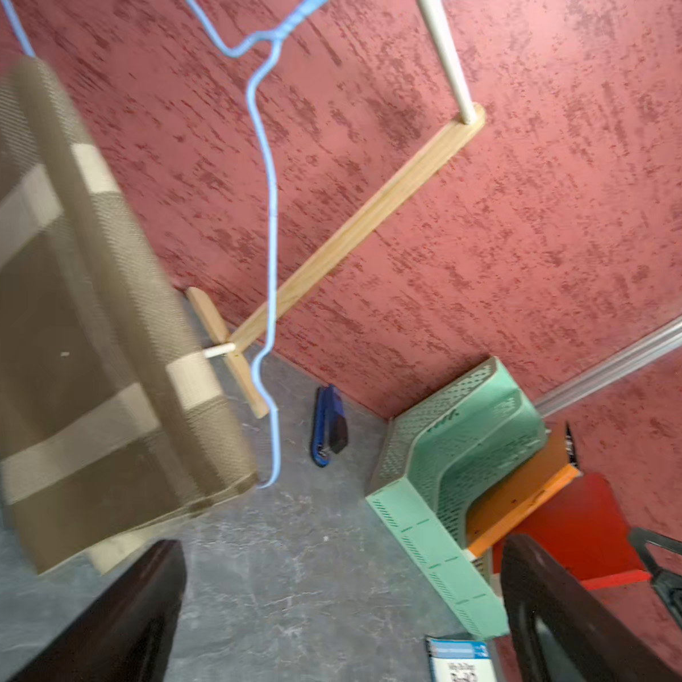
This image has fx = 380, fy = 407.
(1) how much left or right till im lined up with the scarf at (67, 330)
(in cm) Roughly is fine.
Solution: left by 19 centimetres
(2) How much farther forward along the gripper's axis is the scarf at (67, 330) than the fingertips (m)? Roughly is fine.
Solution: 0.18 metres
